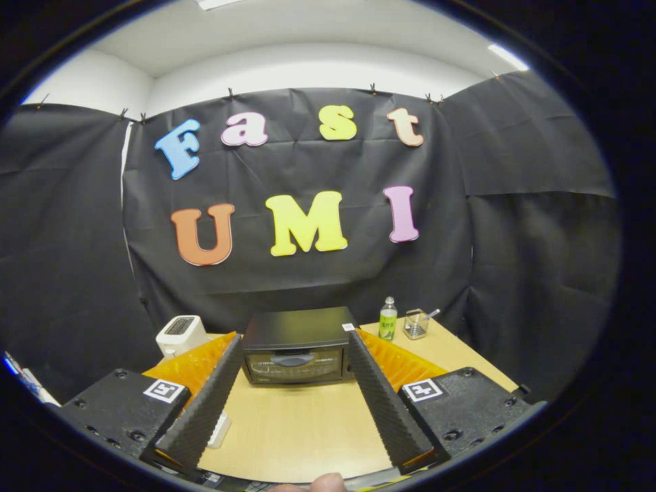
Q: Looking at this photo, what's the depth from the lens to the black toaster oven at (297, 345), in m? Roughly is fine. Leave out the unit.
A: 0.51
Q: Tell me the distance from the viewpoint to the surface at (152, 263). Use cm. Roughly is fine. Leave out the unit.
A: 77
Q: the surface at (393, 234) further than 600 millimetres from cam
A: yep
